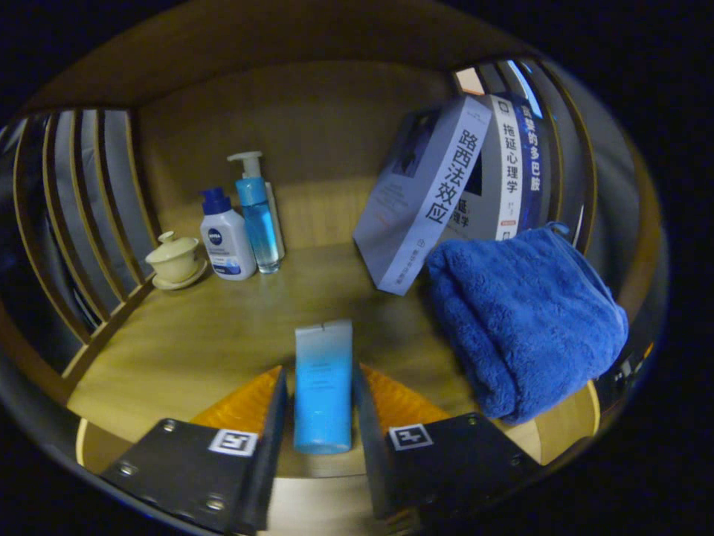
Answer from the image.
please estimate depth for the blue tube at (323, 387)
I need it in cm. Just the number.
12.1
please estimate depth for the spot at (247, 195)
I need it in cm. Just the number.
25.3
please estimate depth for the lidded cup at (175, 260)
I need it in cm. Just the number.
25.0
